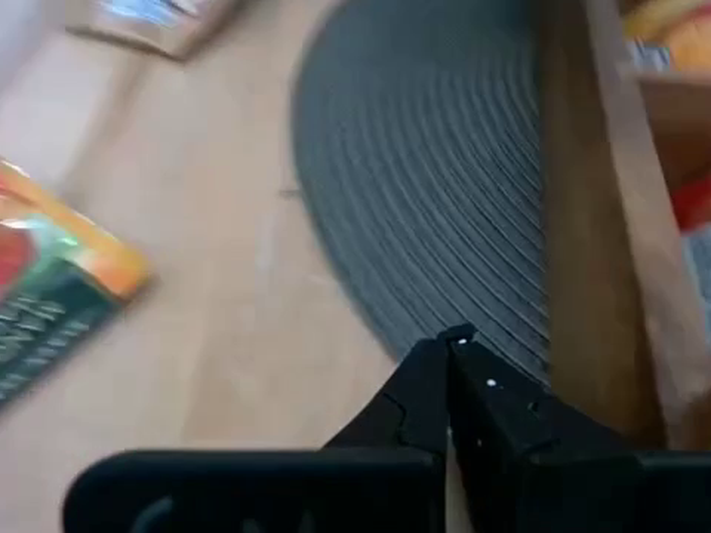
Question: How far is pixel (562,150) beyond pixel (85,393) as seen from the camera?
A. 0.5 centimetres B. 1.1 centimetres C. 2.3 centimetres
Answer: C. 2.3 centimetres

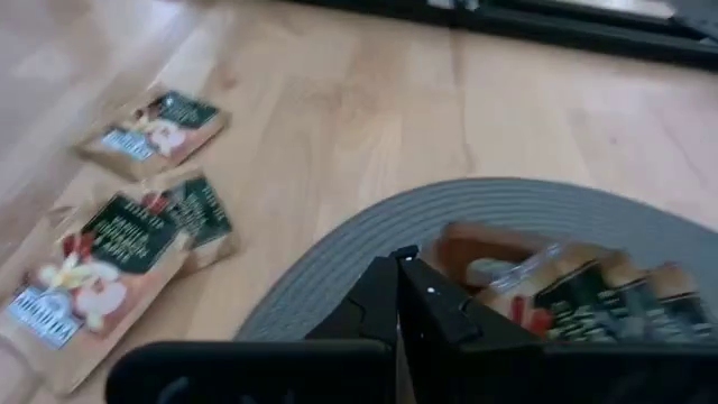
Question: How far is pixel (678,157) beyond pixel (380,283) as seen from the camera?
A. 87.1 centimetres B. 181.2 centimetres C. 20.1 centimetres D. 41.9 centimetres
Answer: C. 20.1 centimetres

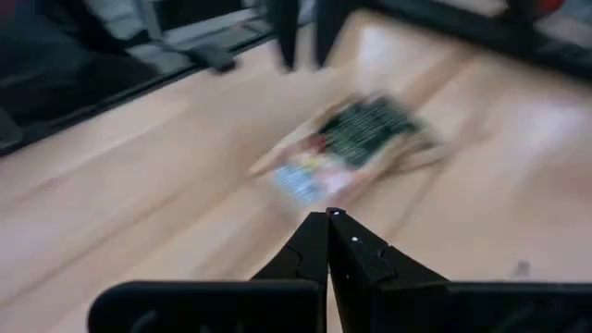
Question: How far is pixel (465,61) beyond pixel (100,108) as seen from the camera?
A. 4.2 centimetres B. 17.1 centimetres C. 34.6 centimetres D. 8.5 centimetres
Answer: D. 8.5 centimetres

